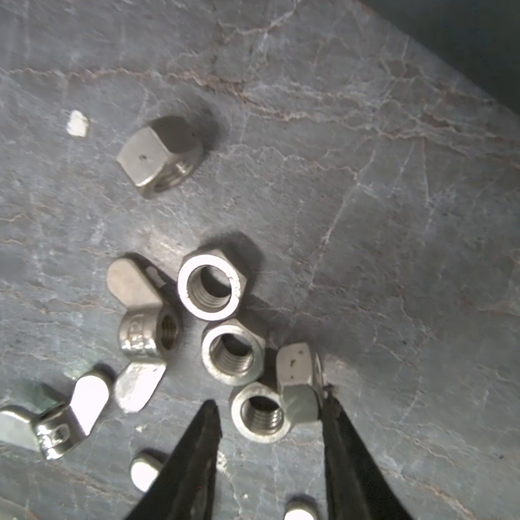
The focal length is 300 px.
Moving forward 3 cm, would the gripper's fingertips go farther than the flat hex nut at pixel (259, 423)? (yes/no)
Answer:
yes
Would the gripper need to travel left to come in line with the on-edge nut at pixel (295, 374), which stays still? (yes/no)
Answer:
no
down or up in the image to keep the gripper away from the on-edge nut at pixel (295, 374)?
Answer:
down
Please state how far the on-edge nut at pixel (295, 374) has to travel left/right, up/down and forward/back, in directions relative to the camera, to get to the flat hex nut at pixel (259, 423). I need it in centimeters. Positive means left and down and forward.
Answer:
[1.2, 2.7, 2.1]
